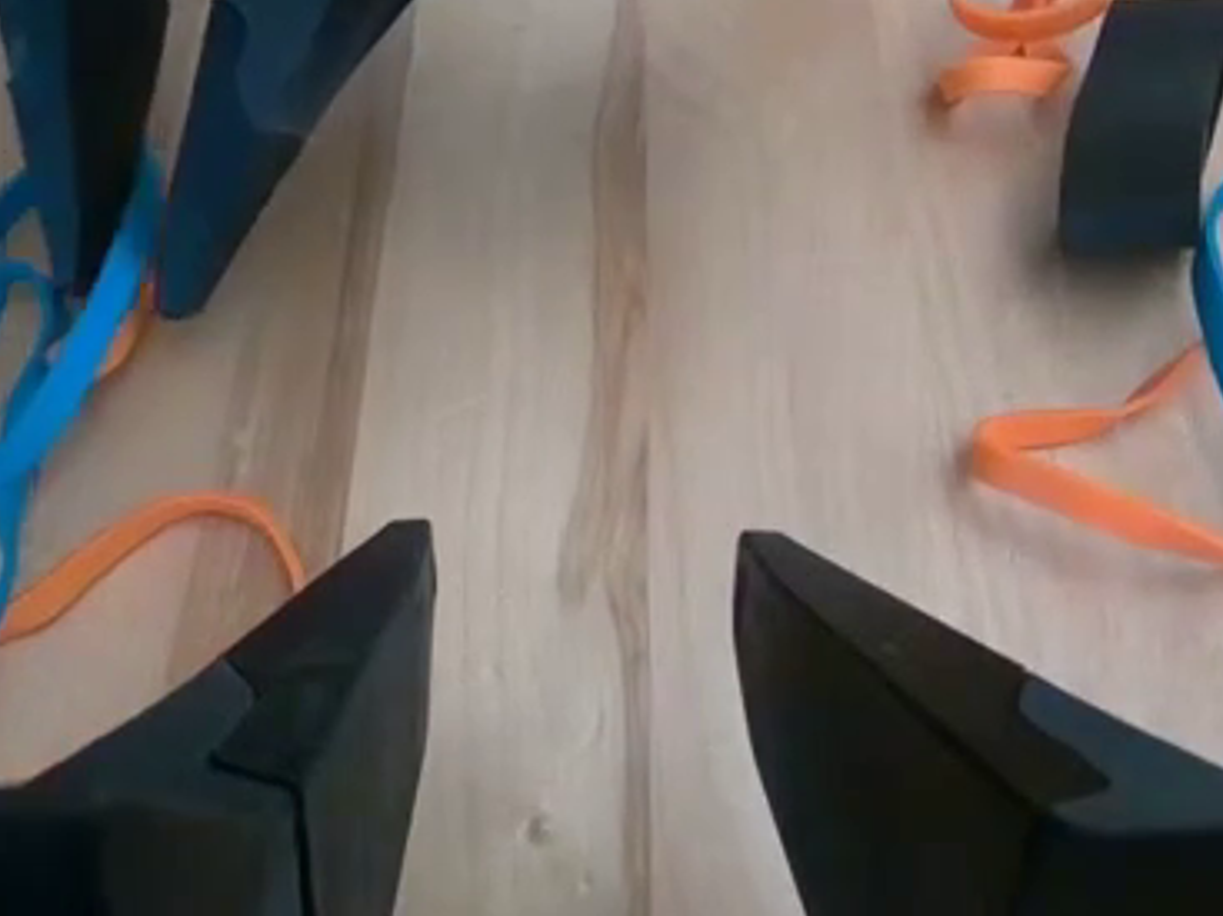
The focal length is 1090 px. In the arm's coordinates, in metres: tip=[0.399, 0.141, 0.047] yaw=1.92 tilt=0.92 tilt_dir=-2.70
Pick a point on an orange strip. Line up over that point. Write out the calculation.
Orange strip: pixel (1024, 431)
Where the gripper would land: (611, 705)
Error right in the image ≈ 0.067 m
Error up in the image ≈ 0.041 m
Image right, in the arm's axes = (cos(yaw), sin(yaw)) = (cos(1.92), sin(1.92)) = (-0.342, 0.940)
Image up, in the arm's axes = (-sin(yaw), cos(yaw)) = (-0.940, -0.342)
Move = error right × image right + error up × image up = 0.067 × (-0.342, 0.940) + 0.041 × (-0.940, -0.342) = (-0.061, 0.049) m
Target = tip + move = (0.399, 0.141) + (-0.061, 0.049) = (0.338, 0.190) m
Length of the move = √((-0.061)² + 0.049²) = 0.078 m
Lined up to begin with (within 0.02 m)? 0.078 ≥ 0.02, so no
